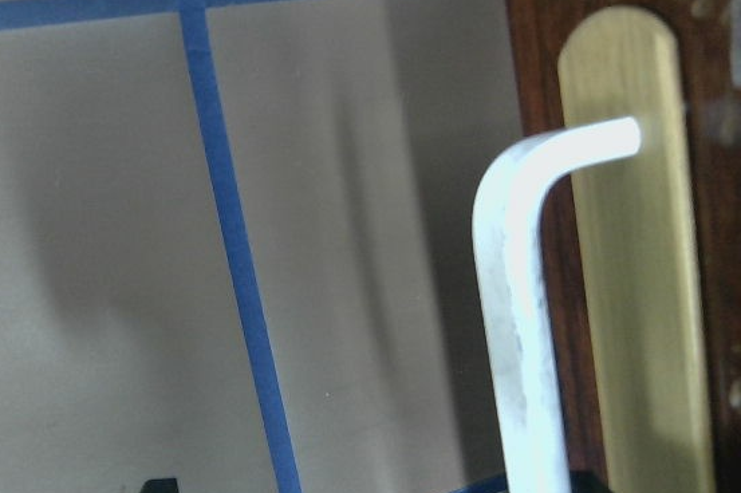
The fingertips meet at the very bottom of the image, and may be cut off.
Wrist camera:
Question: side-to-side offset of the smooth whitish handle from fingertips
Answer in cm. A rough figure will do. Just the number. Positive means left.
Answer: -3

